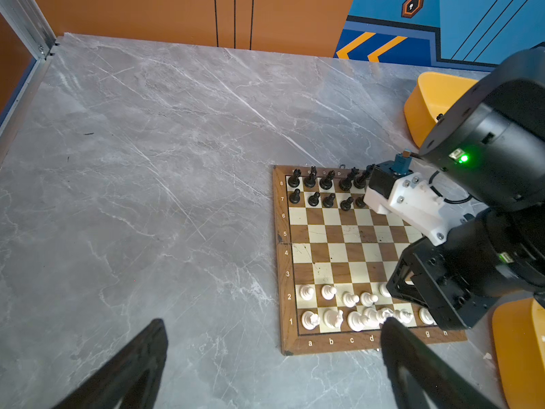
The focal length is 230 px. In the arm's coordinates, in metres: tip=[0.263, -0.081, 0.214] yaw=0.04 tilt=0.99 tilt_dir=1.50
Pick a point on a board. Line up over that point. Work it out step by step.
Board: pixel (284, 247)
Where the gripper would land: (244, 337)
Offset right in the image ≈ 0.045 m
Offset up in the image ≈ 0.097 m
Image right, in the arm's axes = (cos(yaw), sin(yaw)) = (cos(0.04), sin(0.04)) = (0.999, 0.040)
Image up, in the arm's axes = (-sin(yaw), cos(yaw)) = (-0.040, 0.999)
Move = offset right × image right + offset up × image up = 0.045 × (0.999, 0.040) + 0.097 × (-0.040, 0.999) = (0.041, 0.099) m
Target = tip + move = (0.263, -0.081) + (0.041, 0.099) = (0.304, 0.018) m
Length of the move = √(0.041² + 0.099²) = 0.107 m
Lined up to begin with (within 0.02 m)? 0.107 ≥ 0.02, so no
